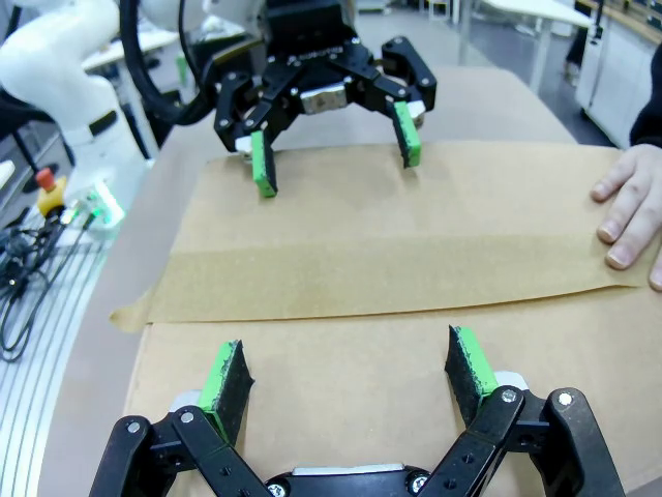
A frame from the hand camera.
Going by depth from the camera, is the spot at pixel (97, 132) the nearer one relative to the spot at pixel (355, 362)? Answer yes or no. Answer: no
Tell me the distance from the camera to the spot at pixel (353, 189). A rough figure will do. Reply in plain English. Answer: Close to 28 cm.
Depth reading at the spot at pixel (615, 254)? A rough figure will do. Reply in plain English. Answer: Depth: 20 cm.
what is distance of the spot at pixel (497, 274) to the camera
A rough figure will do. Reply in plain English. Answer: 21 cm from the camera.
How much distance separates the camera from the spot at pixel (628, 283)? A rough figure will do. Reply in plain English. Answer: Somewhere near 19 cm.
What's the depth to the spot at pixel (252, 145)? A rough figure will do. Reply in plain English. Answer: It's about 26 cm away.
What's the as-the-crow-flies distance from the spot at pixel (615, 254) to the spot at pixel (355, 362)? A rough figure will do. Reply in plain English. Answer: Straight line: 19 cm.
